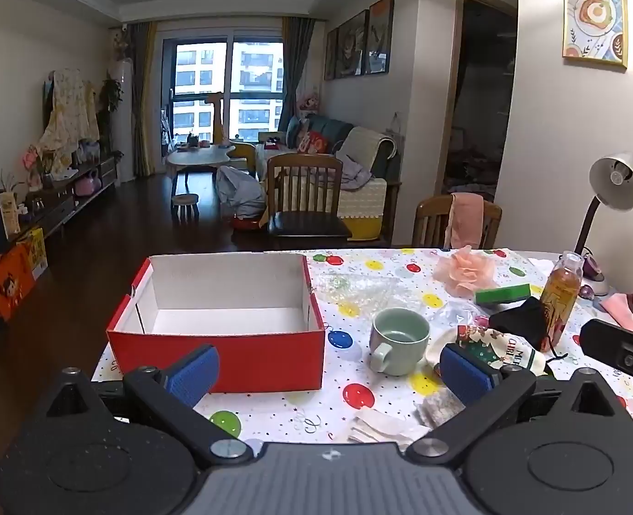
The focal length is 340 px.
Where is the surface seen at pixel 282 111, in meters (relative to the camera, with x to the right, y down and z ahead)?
(-0.509, -2.143, 4.763)

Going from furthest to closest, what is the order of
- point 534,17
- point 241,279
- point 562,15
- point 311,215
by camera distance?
point 311,215, point 534,17, point 562,15, point 241,279

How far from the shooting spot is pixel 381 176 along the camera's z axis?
2309 millimetres

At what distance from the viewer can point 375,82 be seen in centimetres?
267.2

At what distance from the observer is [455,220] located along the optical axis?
53.16 inches

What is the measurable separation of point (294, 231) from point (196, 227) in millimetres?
1442

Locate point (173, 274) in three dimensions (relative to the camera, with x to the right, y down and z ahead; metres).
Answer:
(-0.250, 0.028, 0.567)

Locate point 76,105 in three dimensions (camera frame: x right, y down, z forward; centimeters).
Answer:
(-264.4, -168.0, 283.3)

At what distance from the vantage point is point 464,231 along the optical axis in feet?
4.46

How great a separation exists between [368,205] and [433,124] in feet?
2.51

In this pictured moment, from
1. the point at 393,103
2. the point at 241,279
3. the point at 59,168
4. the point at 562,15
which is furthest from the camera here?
the point at 59,168

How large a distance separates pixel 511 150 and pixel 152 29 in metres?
4.78

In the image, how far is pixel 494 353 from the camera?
0.47 meters

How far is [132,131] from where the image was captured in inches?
161.65

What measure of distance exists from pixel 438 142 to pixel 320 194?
97.3cm

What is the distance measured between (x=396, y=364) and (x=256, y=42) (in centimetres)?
515.7

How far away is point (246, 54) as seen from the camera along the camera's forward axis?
436.0 centimetres

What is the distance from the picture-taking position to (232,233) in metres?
2.80

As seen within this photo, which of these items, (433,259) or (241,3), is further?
(241,3)

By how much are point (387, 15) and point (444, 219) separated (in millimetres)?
1992

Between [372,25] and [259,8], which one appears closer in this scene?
[372,25]

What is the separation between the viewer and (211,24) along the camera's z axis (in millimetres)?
3902
